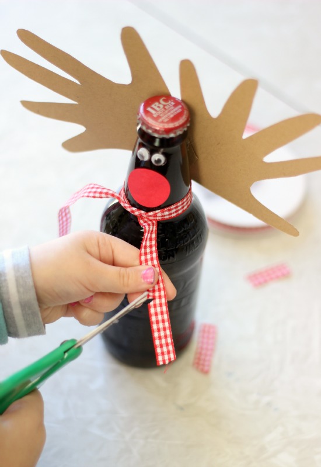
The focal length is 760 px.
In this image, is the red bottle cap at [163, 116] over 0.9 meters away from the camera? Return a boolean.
False

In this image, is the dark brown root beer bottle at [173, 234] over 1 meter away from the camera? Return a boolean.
False

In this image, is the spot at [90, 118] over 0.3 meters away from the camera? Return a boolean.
True

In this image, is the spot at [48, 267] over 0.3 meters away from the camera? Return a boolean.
True

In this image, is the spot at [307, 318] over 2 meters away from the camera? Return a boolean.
False

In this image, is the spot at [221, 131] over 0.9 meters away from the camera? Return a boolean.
False

